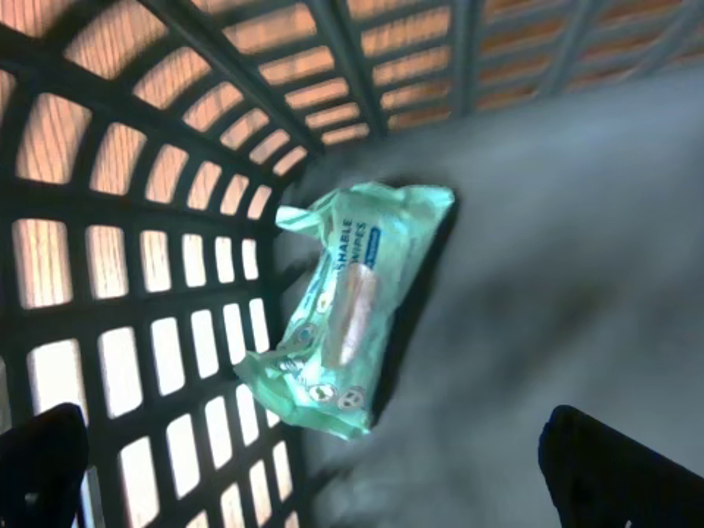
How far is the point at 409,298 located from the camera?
0.237 metres

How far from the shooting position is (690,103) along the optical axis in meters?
0.209

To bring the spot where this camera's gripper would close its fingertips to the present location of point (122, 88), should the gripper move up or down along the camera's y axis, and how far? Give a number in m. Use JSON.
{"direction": "up", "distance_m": 0.083}

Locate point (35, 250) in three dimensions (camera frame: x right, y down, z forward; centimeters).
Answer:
(-8.2, -0.4, 11.7)

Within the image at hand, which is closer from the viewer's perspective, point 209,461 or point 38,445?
point 38,445

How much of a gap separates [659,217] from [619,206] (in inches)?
0.63

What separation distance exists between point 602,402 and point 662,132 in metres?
0.120

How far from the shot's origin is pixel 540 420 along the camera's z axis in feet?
0.747

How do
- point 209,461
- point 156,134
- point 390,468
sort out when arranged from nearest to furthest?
1. point 156,134
2. point 209,461
3. point 390,468

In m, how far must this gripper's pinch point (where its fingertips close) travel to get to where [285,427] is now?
0.150

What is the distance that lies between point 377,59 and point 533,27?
4.9cm

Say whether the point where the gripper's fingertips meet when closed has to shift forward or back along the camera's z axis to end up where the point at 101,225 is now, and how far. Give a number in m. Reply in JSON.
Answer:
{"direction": "forward", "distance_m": 0.043}

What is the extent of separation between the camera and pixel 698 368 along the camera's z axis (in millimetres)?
214

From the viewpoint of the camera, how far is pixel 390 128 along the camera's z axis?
0.711 ft

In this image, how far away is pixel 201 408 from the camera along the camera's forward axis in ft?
0.574

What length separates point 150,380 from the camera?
0.497 feet

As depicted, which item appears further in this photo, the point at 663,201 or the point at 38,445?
the point at 663,201

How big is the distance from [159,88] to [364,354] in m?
0.128

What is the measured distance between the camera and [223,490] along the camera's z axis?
18.0 cm

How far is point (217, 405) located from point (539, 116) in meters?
0.186

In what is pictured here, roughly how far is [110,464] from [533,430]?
183 millimetres

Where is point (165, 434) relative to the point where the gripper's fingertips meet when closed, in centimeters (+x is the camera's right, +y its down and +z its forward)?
(-5.3, 2.4, 6.0)

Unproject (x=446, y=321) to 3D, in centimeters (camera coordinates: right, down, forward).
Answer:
(4.5, 2.8, 23.4)

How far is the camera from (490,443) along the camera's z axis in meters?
0.232

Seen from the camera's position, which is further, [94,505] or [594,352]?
[594,352]

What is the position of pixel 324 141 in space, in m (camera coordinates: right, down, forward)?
(-0.013, -0.056, 0.216)

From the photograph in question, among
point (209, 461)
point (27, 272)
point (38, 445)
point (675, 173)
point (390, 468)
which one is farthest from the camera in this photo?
point (390, 468)
